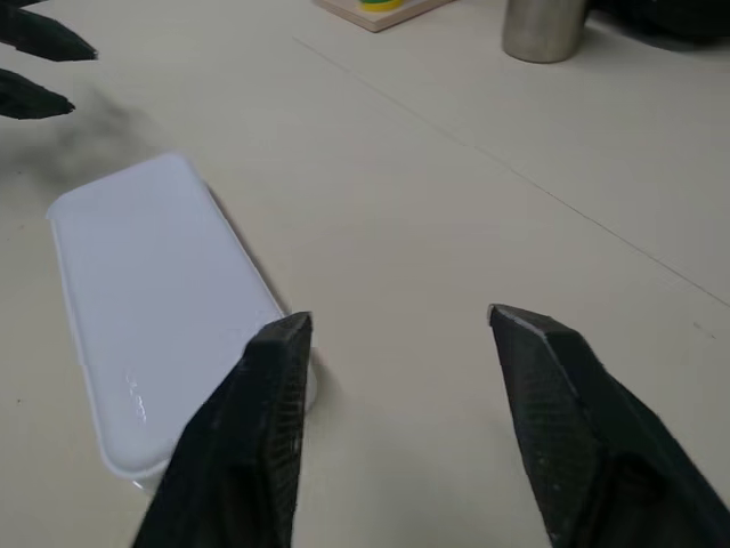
real distance the point at (147,291) to the point at (100,437): 70 millimetres.
the point at (112,117) z-depth: 374 millimetres.
distance camera to the point at (195,443): 62 millimetres.
the point at (124,417) distance from lens: 170 millimetres.
estimated depth of the point at (147,291): 212 millimetres.
depth gap the point at (61,39) vs the point at (172,355): 124 millimetres.
estimated depth of the point at (100,437): 167 millimetres.
est. distance the point at (172,355) to the point at (61,39): 268 millimetres.
